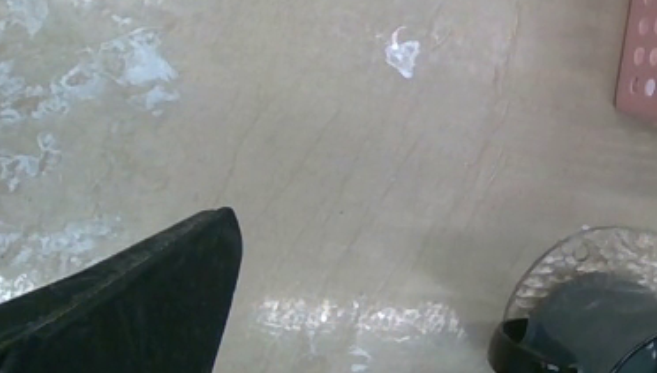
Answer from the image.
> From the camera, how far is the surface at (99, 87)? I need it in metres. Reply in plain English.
Looking through the camera, the surface at (99, 87) is about 0.341 metres away.
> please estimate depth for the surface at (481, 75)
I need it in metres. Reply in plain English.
In camera coordinates, the surface at (481, 75) has a depth of 0.360 metres.
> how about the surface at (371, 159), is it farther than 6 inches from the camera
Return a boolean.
true
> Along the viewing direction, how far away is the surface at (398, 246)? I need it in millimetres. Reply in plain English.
The camera sees the surface at (398, 246) at a depth of 372 millimetres.
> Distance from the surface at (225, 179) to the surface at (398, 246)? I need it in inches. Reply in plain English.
The distance of the surface at (398, 246) from the surface at (225, 179) is about 3.4 inches.
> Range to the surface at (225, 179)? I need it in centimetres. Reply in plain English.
In camera coordinates, the surface at (225, 179) has a depth of 35.5 centimetres.
